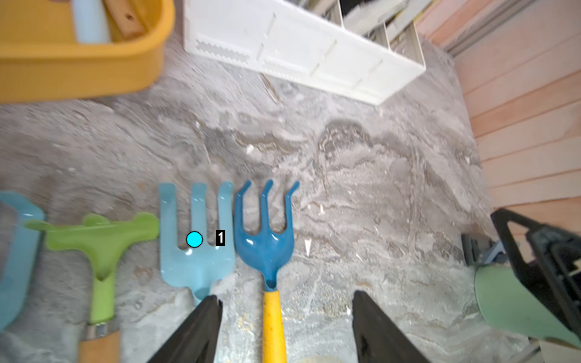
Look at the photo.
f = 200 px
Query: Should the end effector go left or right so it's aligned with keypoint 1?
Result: Left.
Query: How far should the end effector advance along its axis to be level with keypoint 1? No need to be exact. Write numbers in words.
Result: Three inches.
